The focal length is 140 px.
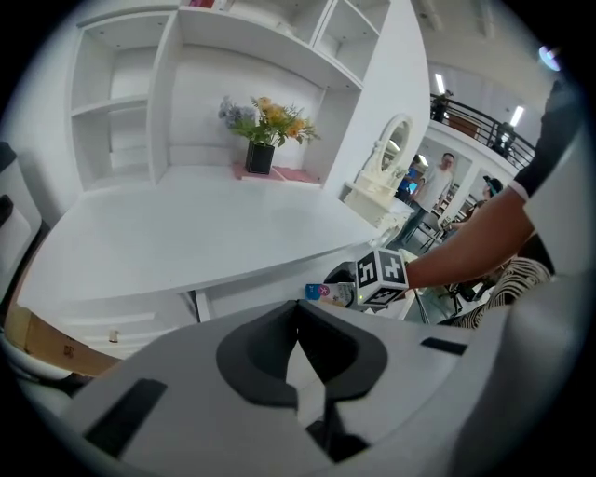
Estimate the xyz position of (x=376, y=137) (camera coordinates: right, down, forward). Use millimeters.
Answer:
(694, -851, 980)

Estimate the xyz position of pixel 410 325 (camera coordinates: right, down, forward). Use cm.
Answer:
(6.2, 5.0, 5.6)

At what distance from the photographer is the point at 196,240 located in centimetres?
22.1

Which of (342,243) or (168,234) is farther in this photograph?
(342,243)

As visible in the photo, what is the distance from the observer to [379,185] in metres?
1.192

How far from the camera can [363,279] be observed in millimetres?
214

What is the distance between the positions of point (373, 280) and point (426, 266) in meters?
0.110

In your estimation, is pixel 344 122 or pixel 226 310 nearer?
pixel 226 310

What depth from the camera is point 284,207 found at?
1.367 feet

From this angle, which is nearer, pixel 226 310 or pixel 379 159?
pixel 226 310

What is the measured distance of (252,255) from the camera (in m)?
0.240

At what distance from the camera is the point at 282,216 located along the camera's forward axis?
0.371 metres

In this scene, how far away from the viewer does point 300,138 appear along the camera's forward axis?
45.2 centimetres

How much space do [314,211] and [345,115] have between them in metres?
0.507

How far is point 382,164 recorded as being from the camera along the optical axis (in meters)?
1.319

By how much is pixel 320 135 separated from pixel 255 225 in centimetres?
65.4

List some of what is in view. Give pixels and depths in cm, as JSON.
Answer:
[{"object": "pack", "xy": [324, 292], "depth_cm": 33.3}]

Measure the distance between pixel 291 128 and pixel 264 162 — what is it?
193 millimetres
